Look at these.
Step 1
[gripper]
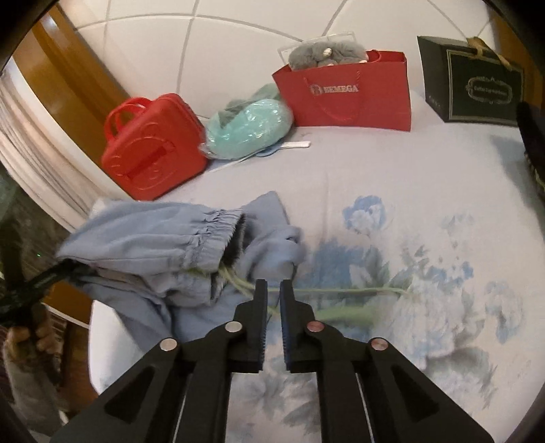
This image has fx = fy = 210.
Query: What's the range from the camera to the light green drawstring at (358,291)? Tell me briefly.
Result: Depth: 22.0 cm.
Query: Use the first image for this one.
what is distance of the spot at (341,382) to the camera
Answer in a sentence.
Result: It's 4.8 cm away.
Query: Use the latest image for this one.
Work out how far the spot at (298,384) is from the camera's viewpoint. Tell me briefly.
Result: Maybe 18.5 cm.
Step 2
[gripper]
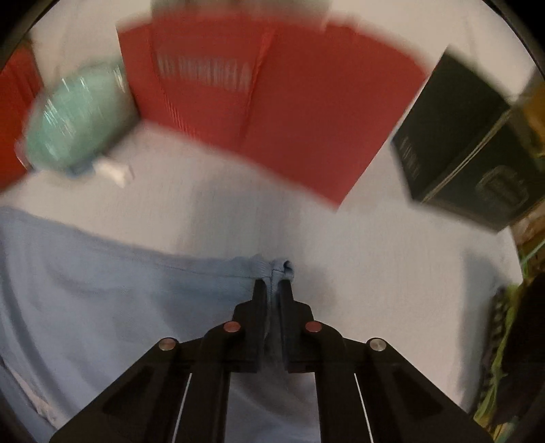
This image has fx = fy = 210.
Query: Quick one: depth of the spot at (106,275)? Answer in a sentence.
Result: That's 12.7 cm.
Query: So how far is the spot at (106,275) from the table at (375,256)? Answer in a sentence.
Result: I get 22.3 cm.
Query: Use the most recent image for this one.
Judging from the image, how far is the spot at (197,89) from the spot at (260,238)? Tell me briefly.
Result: Around 12.6 cm.
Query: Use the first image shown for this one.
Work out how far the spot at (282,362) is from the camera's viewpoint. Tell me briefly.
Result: 20.8 cm.
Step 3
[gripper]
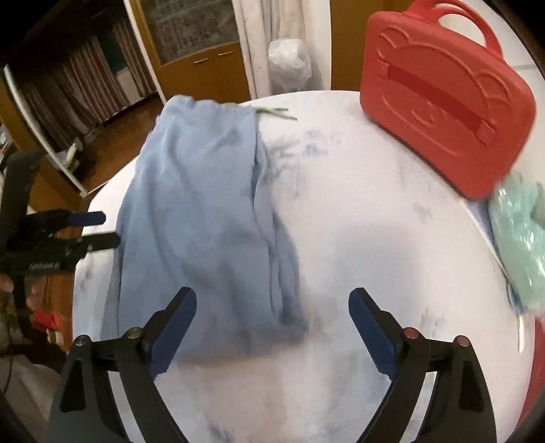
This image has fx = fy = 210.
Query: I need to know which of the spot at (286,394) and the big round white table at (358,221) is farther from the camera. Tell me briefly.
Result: The big round white table at (358,221), I'd say.
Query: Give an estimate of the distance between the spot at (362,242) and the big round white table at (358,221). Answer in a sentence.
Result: It's about 3.0 cm.
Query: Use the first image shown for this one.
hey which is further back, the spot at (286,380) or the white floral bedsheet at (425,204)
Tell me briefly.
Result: The white floral bedsheet at (425,204), I'd say.
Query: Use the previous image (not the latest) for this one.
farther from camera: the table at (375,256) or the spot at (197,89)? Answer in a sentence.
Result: That would be the table at (375,256).
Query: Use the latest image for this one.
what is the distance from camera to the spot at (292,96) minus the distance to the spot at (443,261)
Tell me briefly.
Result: 21.9 cm, approximately.
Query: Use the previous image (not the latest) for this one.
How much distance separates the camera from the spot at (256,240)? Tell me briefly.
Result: Around 15.4 cm.
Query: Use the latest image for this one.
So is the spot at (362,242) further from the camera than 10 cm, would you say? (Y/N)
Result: Y
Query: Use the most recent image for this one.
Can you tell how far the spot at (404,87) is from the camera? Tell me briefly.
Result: Estimated at 21.1 cm.
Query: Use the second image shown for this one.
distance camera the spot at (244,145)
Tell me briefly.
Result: Roughly 16.2 cm from the viewpoint.
